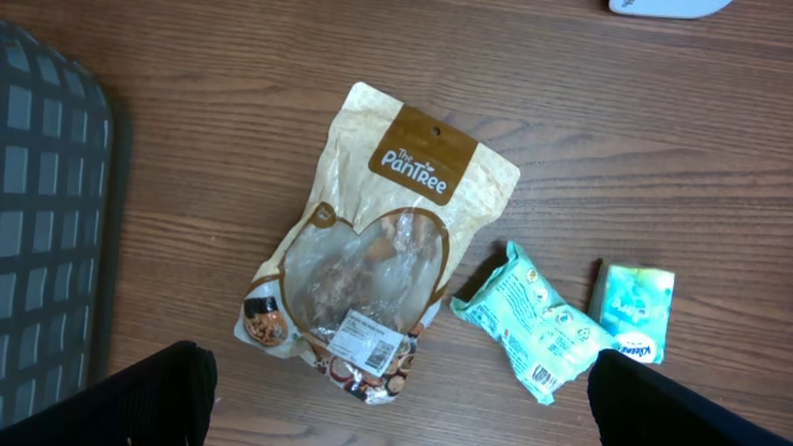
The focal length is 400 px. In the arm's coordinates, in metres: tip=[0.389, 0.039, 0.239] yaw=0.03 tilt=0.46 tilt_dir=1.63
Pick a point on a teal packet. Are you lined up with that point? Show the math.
Teal packet: at (552, 340)
Spot straight below the gripper: (400, 268)
Error right in the image ≈ 0.117 m
Error up in the image ≈ -0.055 m
Image right, in the arm's axes = (cos(yaw), sin(yaw)) = (cos(0.03), sin(0.03)) = (1.000, 0.030)
Image up, in the arm's axes = (-sin(yaw), cos(yaw)) = (-0.030, 1.000)
Move = error right · image right + error up · image up = 0.117 · (1.000, 0.030) + (-0.055) · (-0.030, 1.000) = (0.119, -0.051) m
Goal = tip + move = (0.389, 0.039) + (0.119, -0.051) = (0.508, -0.012) m
Distance to move = √(0.119² + (-0.051)²) = 0.129 m
Lined up (within 0.02 m)? 0.129 ≥ 0.02, so no
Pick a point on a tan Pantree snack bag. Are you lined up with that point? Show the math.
Tan Pantree snack bag: at (414, 185)
Spot straight below the gripper: (400, 268)
Error right in the image ≈ 0.010 m
Error up in the image ≈ 0.064 m
Image right, in the arm's axes = (cos(yaw), sin(yaw)) = (cos(0.03), sin(0.03)) = (1.000, 0.030)
Image up, in the arm's axes = (-sin(yaw), cos(yaw)) = (-0.030, 1.000)
Move = error right · image right + error up · image up = 0.010 · (1.000, 0.030) + 0.064 · (-0.030, 1.000) = (0.008, 0.064) m
Goal = tip + move = (0.389, 0.039) + (0.008, 0.064) = (0.397, 0.103) m
Distance to move = √(0.008² + 0.064²) = 0.064 m
Lined up (within 0.02 m)? 0.064 ≥ 0.02, so no
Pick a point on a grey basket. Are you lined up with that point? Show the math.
Grey basket: at (56, 117)
Spot straight below the gripper: (400, 268)
Error right in the image ≈ -0.216 m
Error up in the image ≈ 0.099 m
Image right, in the arm's axes = (cos(yaw), sin(yaw)) = (cos(0.03), sin(0.03)) = (1.000, 0.030)
Image up, in the arm's axes = (-sin(yaw), cos(yaw)) = (-0.030, 1.000)
Move = error right · image right + error up · image up = -0.216 · (1.000, 0.030) + 0.099 · (-0.030, 1.000) = (-0.219, 0.093) m
Goal = tip + move = (0.389, 0.039) + (-0.219, 0.093) = (0.170, 0.132) m
Distance to move = √((-0.219)² + 0.093²) = 0.238 m
Lined up (within 0.02 m)? 0.238 ≥ 0.02, so no
